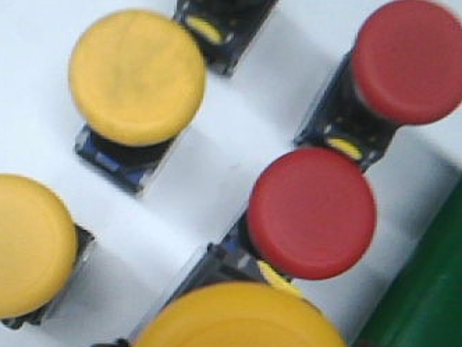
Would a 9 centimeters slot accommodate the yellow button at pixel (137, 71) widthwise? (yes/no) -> Yes
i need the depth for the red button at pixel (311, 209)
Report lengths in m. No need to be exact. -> The camera sees the red button at pixel (311, 209) at a depth of 0.20 meters.
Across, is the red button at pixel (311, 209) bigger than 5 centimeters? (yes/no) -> No
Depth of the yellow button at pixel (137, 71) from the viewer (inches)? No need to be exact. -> In this image, the depth of the yellow button at pixel (137, 71) is roughly 8 inches.
